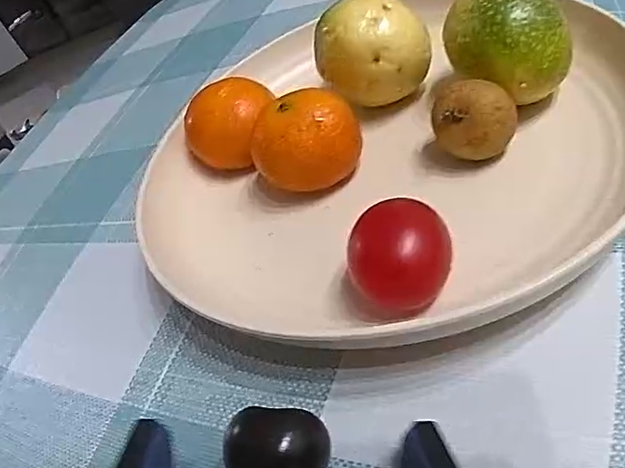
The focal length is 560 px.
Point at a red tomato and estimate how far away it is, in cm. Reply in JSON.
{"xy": [400, 248], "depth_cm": 13.7}
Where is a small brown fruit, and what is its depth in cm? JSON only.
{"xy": [475, 117], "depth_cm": 16.0}
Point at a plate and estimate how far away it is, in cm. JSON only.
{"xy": [249, 256], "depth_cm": 19.6}
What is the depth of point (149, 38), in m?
0.447
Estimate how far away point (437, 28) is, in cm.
22.9
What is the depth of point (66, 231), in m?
0.277
